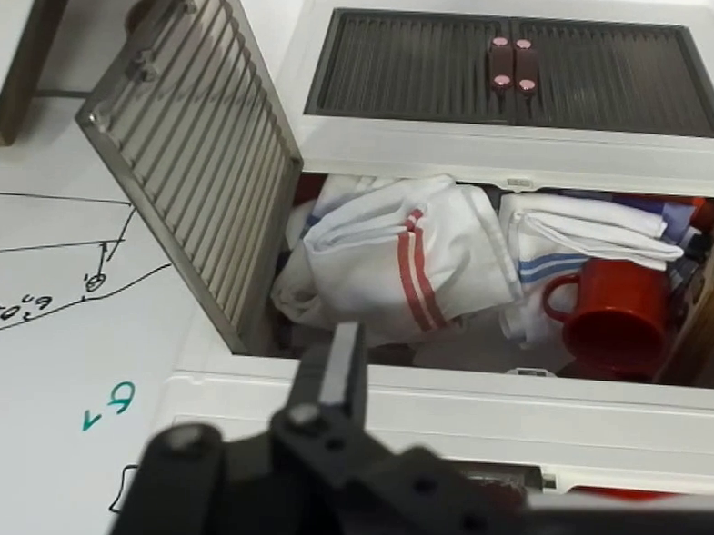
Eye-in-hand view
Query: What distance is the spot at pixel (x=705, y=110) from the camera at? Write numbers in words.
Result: Fifty-nine centimetres
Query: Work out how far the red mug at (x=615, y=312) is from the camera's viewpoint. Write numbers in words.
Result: Fifty-five centimetres
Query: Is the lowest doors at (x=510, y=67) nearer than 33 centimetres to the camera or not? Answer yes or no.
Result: No
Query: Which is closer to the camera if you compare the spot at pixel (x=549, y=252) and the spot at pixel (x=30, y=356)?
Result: The spot at pixel (x=549, y=252)
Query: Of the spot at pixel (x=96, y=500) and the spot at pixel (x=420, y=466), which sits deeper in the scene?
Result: The spot at pixel (x=96, y=500)
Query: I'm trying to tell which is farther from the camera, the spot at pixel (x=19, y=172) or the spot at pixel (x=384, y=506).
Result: The spot at pixel (x=19, y=172)
